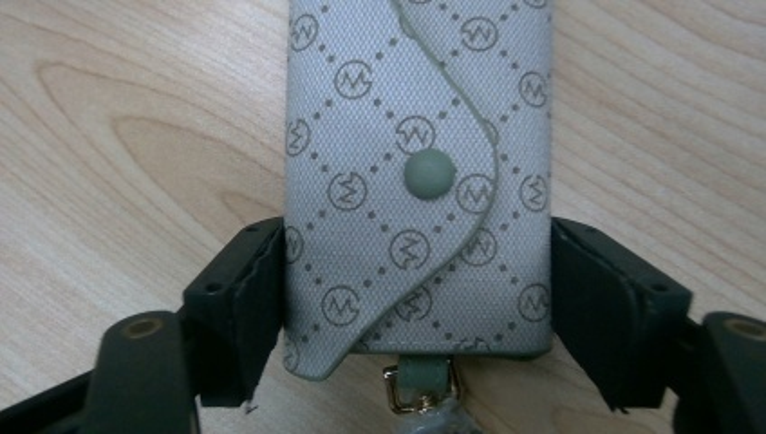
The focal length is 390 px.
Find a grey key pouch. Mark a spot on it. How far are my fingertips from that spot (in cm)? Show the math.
Where the fingertips would meet: pixel (413, 239), depth ≈ 11.2 cm
Grey key pouch: pixel (416, 181), depth ≈ 7.4 cm
Forward = object depth - fingertip depth = 7.4 - 11.2 = -3.8 cm
Right of the fingertips ≈ -0.2 cm
Down from the fingertips ≈ -1.3 cm
Distance = sqrt(forward^2 + right^2 + down^2) = sqrt((-3.8)^2 + (-0.2)^2 + (-1.3)^2) = 4.0 cm
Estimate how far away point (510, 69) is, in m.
0.078
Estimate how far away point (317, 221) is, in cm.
7.8
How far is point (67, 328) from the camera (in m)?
0.111
